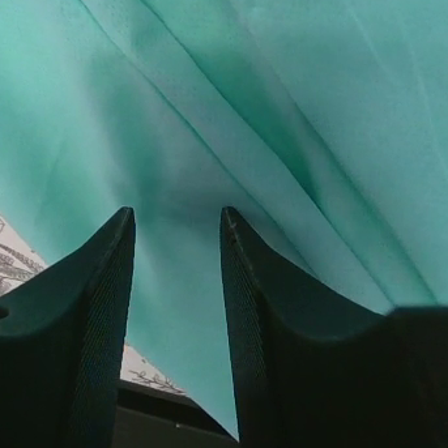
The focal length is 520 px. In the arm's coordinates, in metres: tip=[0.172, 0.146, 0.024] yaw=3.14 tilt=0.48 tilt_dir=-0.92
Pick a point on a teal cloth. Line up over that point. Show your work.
Teal cloth: pixel (329, 35)
Going straight down, the gripper lands at: (180, 211)
Offset right in the picture: about 0.036 m
Offset up in the picture: about 0.055 m
Picture right, in the arm's axes = (cos(yaw), sin(yaw)) = (cos(3.14), sin(3.14)) = (-1.000, 0.002)
Picture up, in the arm's axes = (-sin(yaw), cos(yaw)) = (-0.002, -1.000)
Move = offset right * picture right + offset up * picture up = 0.036 * (-1.000, 0.002) + 0.055 * (-0.002, -1.000) = (-0.036, -0.055) m
Target = tip + move = (0.172, 0.146) + (-0.036, -0.055) = (0.136, 0.091) m
Length of the move = sqrt((-0.036)^2 + (-0.055)^2) = 0.066 m
Lined up before moving (within 0.02 m)? 0.066 >= 0.02, so no
